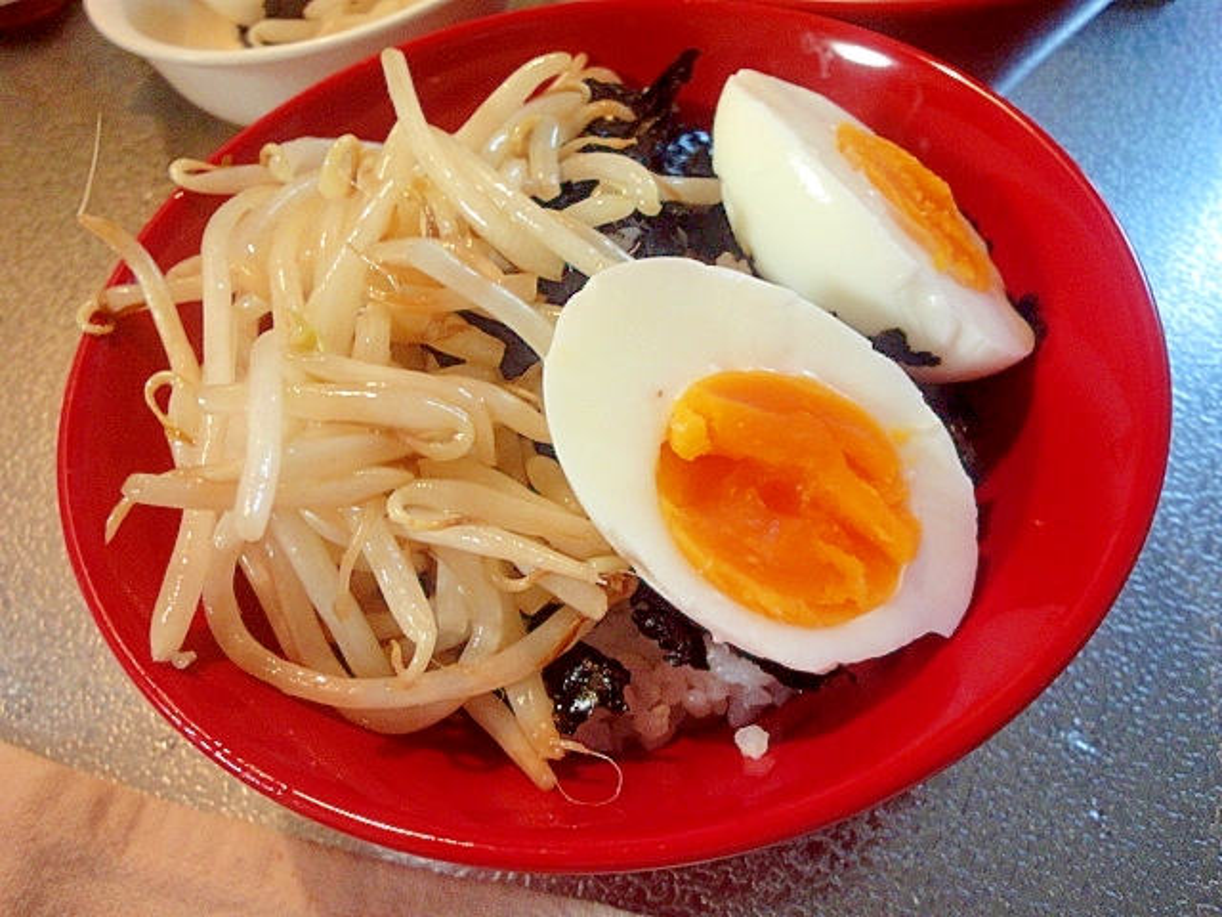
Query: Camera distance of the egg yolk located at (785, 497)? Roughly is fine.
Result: 18 cm
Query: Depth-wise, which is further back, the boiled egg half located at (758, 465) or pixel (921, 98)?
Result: Pixel (921, 98)
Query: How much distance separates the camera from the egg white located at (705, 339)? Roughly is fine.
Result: 18 cm
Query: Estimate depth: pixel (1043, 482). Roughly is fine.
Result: 19 cm
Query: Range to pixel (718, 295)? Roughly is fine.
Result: 18 cm
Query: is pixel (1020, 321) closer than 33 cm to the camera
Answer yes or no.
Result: Yes
